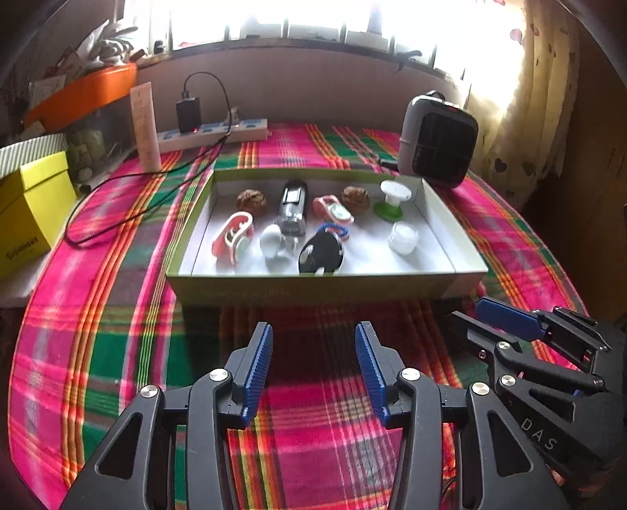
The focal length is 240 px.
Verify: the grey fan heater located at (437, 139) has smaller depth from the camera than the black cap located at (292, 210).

No.

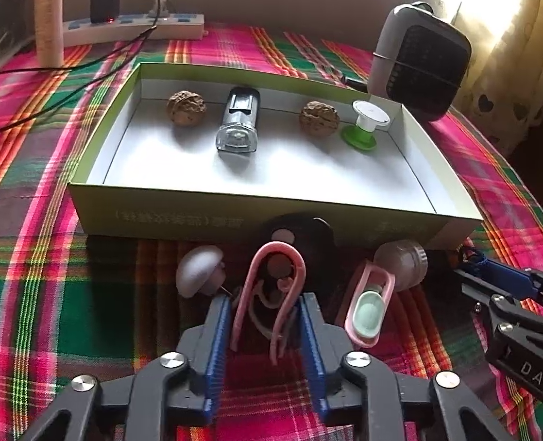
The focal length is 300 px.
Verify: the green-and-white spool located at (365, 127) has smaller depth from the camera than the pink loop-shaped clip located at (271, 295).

No.

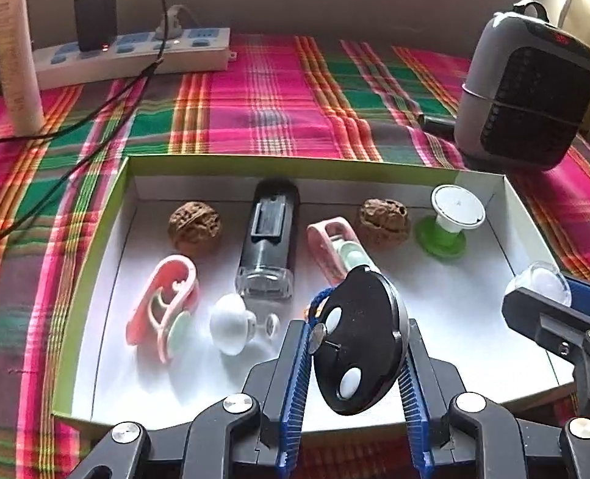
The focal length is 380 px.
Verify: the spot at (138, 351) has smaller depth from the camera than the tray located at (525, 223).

Yes.

